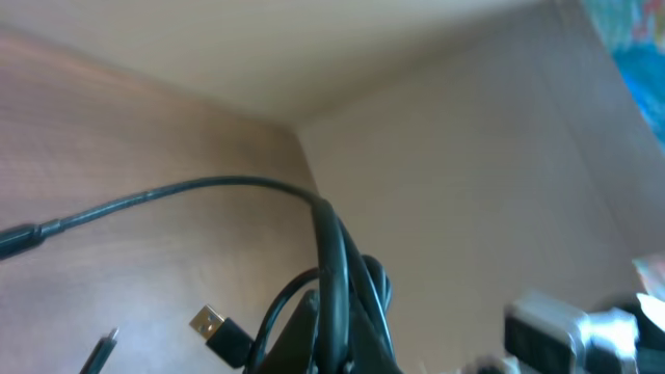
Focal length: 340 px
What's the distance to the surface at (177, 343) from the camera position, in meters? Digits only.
0.393
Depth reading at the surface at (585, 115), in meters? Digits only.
0.793
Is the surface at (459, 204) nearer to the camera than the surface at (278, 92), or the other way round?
surface at (278, 92)
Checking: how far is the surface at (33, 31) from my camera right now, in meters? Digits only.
0.356
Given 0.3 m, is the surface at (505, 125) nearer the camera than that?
no
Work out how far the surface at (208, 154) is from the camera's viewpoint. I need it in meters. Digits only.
0.589
